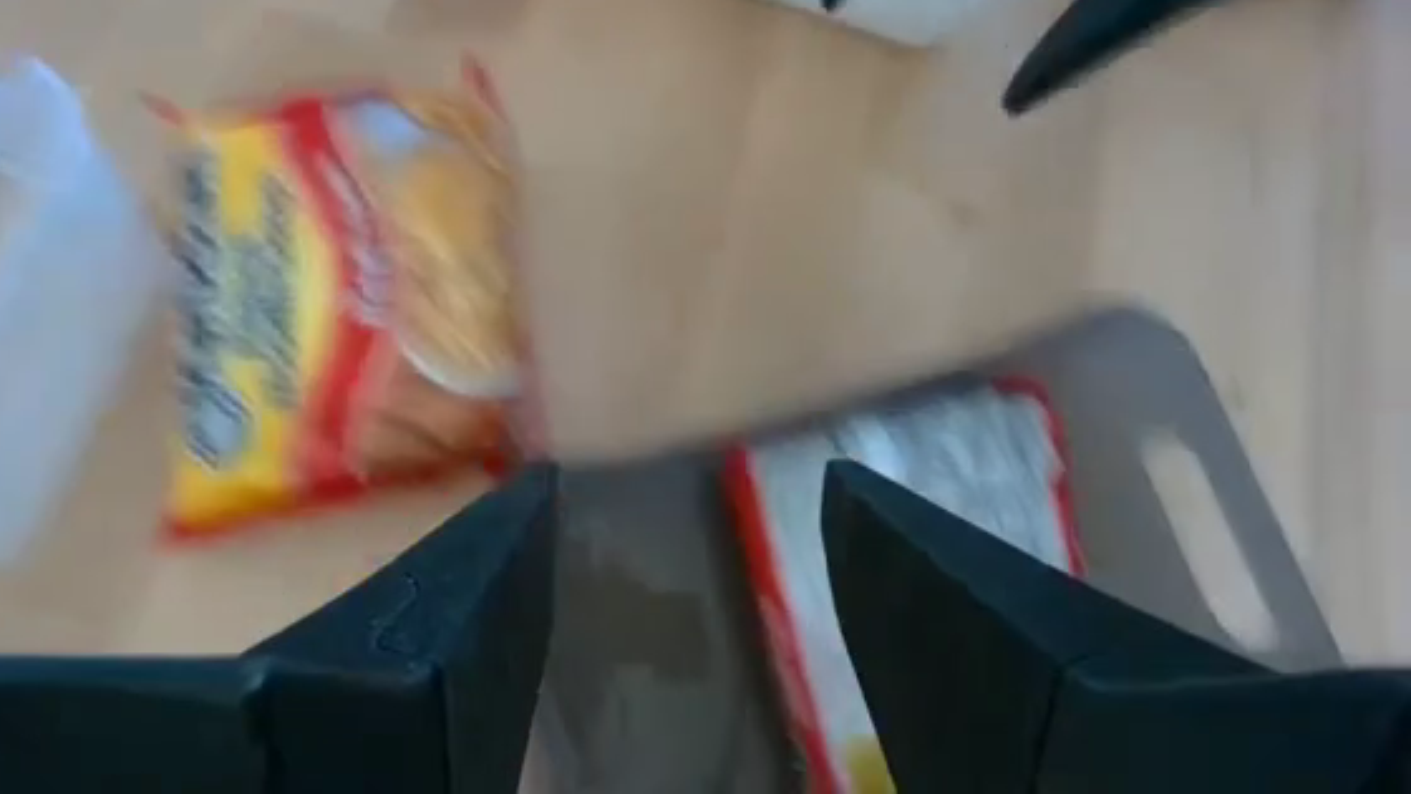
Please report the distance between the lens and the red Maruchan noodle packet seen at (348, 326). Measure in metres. Maybe 0.236 metres.
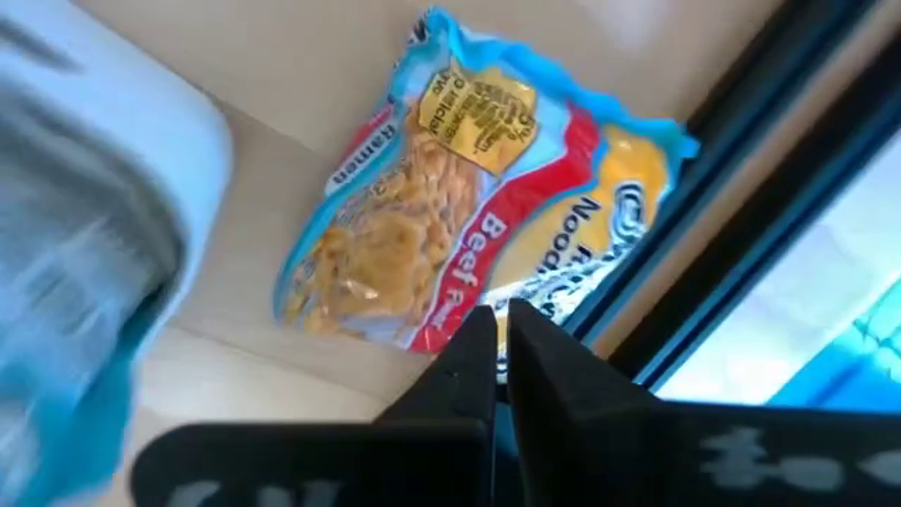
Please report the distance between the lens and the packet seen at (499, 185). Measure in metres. Maybe 0.149 metres.
